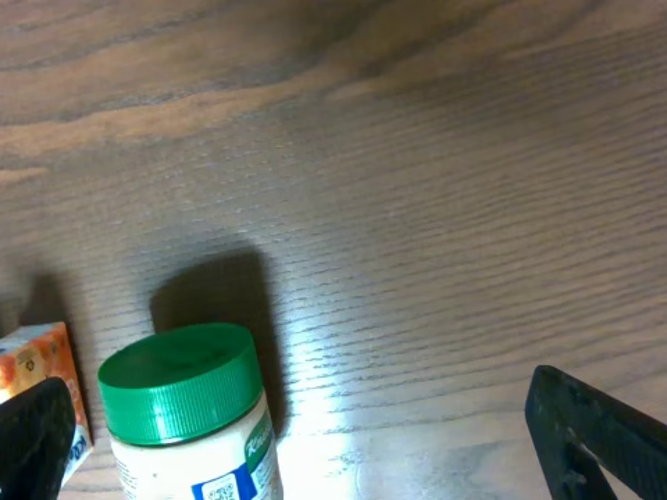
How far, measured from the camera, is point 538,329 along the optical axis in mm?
223

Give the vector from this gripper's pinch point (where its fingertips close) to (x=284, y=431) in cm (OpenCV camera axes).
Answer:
(-1.6, 5.9, 13.5)

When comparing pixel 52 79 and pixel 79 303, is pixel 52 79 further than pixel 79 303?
No

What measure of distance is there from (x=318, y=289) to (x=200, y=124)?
9.4 cm

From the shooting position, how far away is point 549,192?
0.211 meters

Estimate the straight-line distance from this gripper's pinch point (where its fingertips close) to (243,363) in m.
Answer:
0.085

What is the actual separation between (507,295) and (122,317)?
187 mm

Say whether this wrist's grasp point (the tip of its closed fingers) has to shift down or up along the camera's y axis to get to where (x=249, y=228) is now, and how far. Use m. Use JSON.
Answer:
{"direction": "up", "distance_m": 0.045}

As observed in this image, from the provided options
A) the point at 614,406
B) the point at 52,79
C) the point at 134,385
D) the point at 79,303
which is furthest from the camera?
the point at 79,303

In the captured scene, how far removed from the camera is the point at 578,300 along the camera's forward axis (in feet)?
0.723

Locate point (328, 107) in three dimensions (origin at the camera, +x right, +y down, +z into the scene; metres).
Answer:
(-0.003, -0.063, 0.201)

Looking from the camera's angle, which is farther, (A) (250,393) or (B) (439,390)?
(B) (439,390)

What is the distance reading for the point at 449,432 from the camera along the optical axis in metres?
0.232

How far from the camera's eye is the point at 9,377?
0.568 feet

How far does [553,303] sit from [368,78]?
13.4cm

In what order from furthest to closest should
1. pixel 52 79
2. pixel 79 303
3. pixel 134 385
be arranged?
1. pixel 79 303
2. pixel 52 79
3. pixel 134 385

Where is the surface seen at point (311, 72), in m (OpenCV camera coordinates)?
(-0.010, -0.078, 0.198)

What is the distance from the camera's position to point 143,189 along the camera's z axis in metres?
0.205

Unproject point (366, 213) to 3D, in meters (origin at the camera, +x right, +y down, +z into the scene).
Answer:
(0.014, -0.017, 0.210)

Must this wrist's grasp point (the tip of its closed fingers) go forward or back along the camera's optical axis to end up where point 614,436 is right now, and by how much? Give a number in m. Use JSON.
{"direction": "back", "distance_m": 0.020}

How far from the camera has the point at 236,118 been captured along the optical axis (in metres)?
0.201

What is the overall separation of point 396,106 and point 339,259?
73mm

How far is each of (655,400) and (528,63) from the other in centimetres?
17.1

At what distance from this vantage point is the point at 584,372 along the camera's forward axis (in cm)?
22.7

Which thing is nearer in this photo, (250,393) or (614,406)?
(614,406)

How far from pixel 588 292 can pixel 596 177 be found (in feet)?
0.173

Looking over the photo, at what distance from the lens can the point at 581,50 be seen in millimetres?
200
